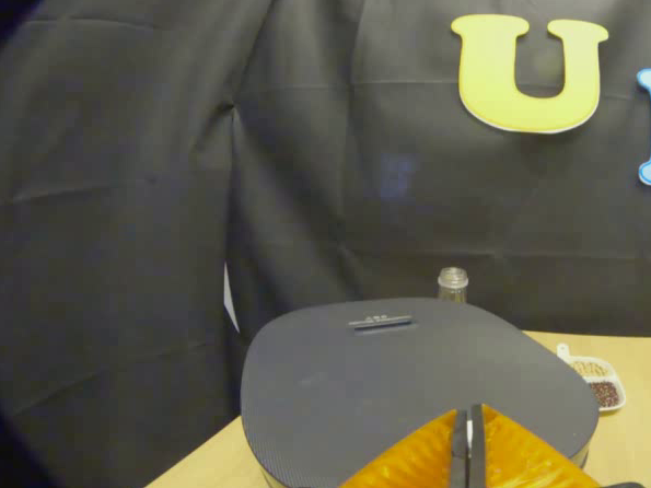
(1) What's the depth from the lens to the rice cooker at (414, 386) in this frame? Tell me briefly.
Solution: Estimated at 18.6 cm.
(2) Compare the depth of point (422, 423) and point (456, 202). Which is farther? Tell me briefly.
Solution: Farther: point (456, 202)
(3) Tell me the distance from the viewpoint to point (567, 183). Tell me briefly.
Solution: Roughly 55.3 cm from the viewpoint.
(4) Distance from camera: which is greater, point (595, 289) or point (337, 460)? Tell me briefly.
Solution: Probably point (595, 289).
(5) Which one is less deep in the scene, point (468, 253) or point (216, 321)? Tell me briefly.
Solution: I'd say point (468, 253).
